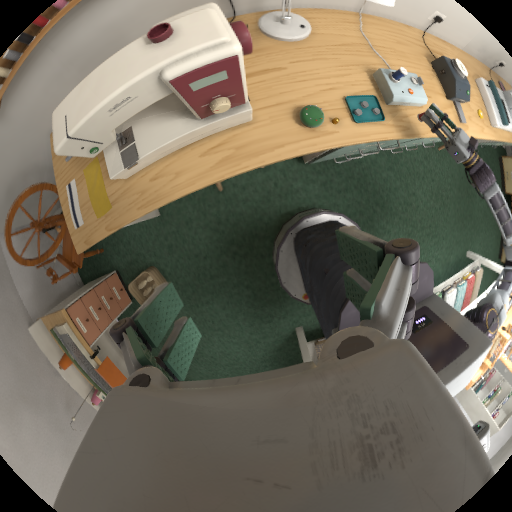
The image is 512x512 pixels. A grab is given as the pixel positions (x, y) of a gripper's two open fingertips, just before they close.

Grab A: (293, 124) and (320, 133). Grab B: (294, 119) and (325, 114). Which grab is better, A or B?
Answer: B

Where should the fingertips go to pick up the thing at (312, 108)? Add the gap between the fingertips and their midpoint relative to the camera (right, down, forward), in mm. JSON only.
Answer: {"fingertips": [[297, 108], [324, 127]], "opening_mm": 85, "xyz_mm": [144, -362, 408]}

